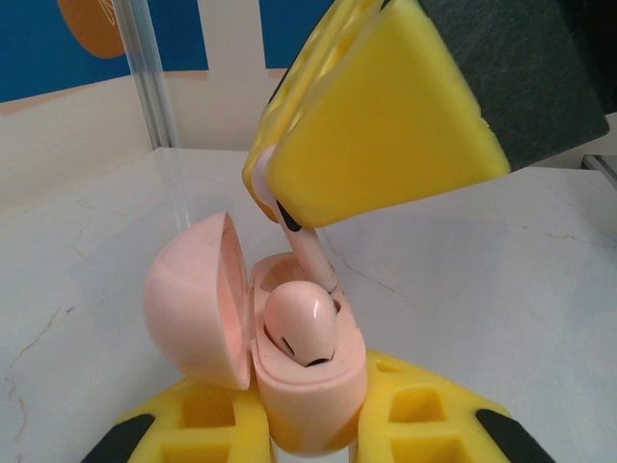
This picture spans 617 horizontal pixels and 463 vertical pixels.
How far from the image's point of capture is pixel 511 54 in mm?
65

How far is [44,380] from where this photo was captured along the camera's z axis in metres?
0.250

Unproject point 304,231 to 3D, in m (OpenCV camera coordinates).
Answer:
(-0.001, 0.000, 0.078)

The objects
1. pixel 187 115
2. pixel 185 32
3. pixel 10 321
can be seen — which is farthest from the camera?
pixel 187 115

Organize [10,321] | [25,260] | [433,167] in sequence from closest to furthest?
1. [433,167]
2. [10,321]
3. [25,260]

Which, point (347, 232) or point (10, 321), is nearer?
point (10, 321)

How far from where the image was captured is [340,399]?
6.6 centimetres

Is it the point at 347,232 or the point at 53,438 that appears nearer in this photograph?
the point at 53,438

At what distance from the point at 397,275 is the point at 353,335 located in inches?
10.41

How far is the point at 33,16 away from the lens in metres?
0.519

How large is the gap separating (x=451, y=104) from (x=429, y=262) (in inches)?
11.67

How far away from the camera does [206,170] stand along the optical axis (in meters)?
0.595

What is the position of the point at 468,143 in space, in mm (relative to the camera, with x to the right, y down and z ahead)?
(27, -15, 64)

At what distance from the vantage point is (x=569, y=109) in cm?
7.2

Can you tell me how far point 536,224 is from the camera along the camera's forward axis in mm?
387

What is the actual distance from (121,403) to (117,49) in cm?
63.7

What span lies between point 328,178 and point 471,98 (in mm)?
28

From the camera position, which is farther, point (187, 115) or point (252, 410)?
point (187, 115)

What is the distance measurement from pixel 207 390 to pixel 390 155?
56 millimetres

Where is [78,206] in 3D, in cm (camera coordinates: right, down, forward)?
(-30.6, -3.2, 49.9)

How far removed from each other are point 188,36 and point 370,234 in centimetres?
52.0

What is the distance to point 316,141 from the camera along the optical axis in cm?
6.7

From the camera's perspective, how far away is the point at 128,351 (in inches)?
10.56
